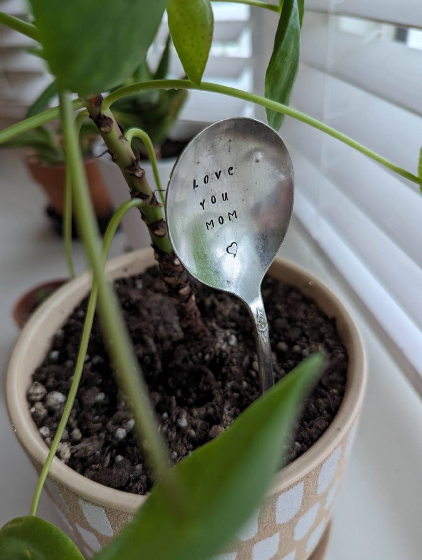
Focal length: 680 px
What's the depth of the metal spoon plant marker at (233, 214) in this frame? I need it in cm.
24.2
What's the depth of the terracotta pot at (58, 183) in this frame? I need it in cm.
45.0
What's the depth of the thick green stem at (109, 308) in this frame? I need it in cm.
15.8
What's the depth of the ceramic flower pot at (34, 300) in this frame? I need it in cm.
38.2
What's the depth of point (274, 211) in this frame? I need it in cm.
24.9
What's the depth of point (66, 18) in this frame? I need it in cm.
15.8
